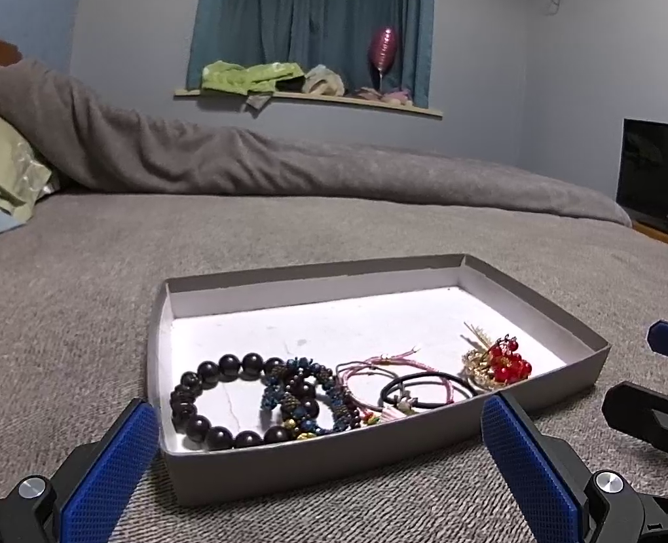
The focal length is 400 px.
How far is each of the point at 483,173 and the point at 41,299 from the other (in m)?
1.000

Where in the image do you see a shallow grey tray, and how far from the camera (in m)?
(538, 314), 0.314 m

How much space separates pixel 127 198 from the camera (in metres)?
0.774

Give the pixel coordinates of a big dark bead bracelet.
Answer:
(217, 402)

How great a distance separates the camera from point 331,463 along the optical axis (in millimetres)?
165

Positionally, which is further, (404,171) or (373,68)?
(373,68)

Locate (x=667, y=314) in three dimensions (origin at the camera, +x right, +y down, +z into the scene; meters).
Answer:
(0.414, 0.048, 0.372)

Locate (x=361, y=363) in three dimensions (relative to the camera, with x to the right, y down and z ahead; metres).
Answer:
(0.018, 0.061, 0.261)

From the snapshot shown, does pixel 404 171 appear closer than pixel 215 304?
No

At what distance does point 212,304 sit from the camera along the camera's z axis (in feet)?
1.040

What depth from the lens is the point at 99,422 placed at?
0.600 feet

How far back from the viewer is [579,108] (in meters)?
1.992

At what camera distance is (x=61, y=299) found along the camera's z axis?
316 mm

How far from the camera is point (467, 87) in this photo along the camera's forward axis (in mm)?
2396

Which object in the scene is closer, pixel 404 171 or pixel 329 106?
pixel 404 171

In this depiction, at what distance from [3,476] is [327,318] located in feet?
0.864

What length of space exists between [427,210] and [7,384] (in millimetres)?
820

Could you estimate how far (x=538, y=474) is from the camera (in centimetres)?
7.0

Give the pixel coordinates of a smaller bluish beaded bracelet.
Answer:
(299, 399)

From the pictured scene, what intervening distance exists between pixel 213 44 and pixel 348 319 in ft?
7.502
